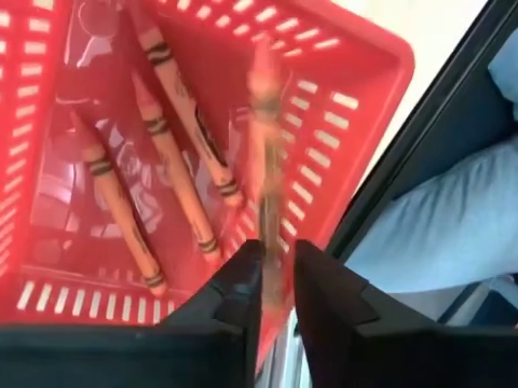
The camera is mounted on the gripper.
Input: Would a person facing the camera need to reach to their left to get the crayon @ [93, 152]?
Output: no
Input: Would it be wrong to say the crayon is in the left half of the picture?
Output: no
